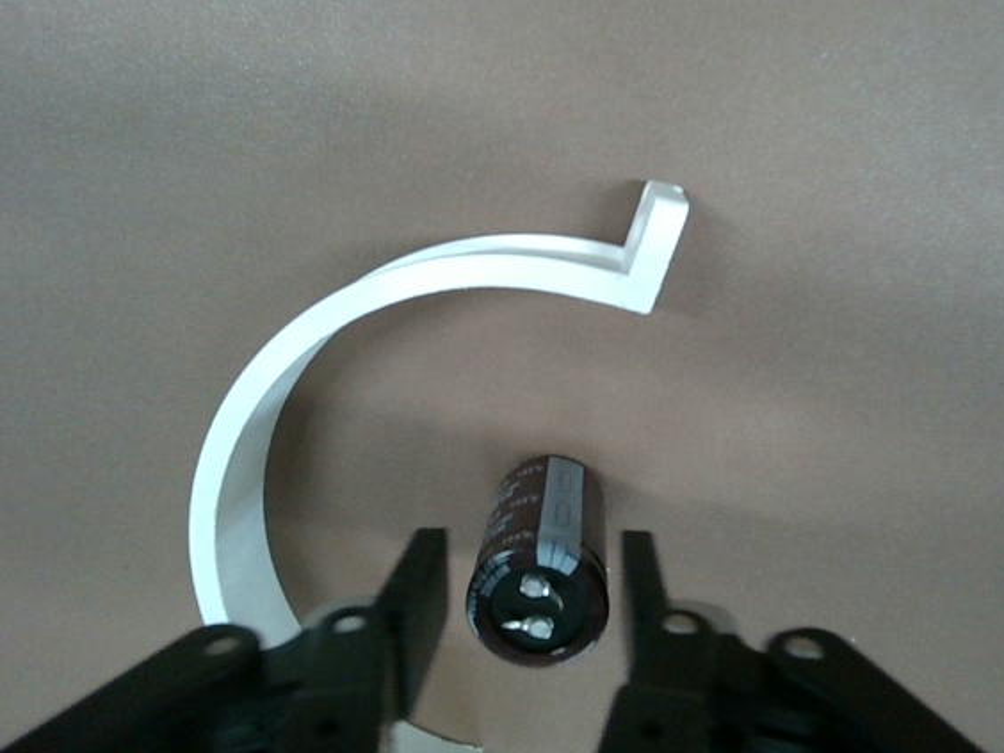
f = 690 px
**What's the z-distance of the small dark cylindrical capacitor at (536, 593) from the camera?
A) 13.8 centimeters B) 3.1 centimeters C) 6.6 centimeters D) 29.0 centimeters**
A

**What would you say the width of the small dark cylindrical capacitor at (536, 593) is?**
2.6 centimeters

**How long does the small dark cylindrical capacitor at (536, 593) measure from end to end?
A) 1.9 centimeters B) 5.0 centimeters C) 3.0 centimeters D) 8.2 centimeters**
B

